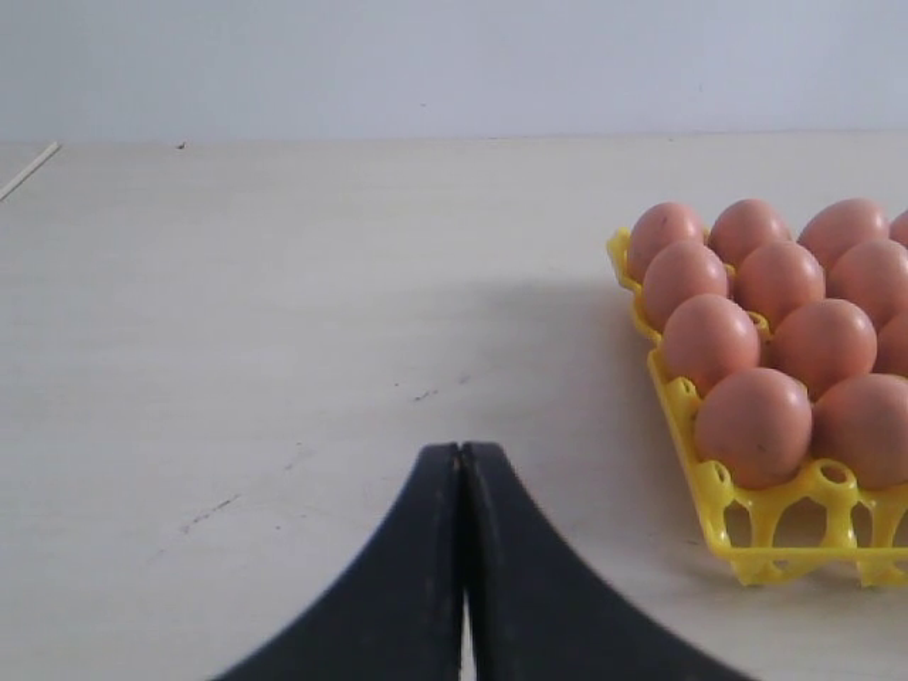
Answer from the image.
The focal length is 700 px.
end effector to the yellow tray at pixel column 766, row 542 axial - 12.2 centimeters
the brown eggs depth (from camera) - 27.1 centimeters
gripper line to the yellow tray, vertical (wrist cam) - down by 10.7 centimeters
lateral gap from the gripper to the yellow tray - right by 12.0 centimeters
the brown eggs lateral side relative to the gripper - right
